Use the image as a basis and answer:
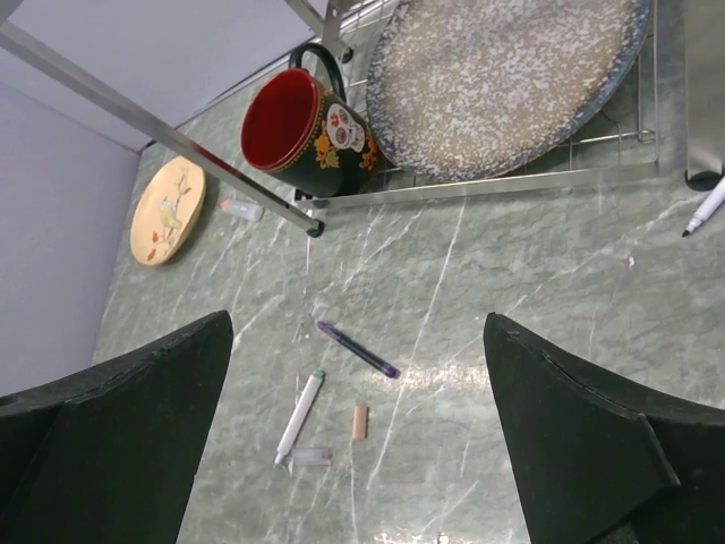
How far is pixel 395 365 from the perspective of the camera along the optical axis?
42.9 centimetres

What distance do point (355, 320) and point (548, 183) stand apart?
232 mm

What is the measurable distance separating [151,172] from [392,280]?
2.190 feet

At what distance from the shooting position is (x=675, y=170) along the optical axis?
13.36 inches

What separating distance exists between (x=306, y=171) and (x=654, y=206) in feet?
0.988

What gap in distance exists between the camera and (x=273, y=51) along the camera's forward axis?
74.6 centimetres

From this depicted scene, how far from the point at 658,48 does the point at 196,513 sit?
0.675m

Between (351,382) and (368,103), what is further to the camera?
(368,103)

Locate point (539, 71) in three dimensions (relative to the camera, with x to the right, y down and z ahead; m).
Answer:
(0.148, -0.174, 0.389)

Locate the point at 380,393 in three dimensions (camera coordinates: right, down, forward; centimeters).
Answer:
(0.9, 11.9, 42.9)

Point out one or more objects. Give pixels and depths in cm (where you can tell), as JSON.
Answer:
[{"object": "clear cap", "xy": [309, 457]}, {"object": "white pen", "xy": [299, 417], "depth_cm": 46.6}]

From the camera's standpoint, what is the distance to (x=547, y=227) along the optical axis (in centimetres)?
38.4

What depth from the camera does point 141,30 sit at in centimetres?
69.8

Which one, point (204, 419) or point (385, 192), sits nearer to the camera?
point (204, 419)

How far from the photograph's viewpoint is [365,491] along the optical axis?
0.407 metres

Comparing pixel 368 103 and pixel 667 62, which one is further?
pixel 368 103

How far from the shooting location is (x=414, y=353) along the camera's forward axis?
422 mm

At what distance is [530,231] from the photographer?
392 mm
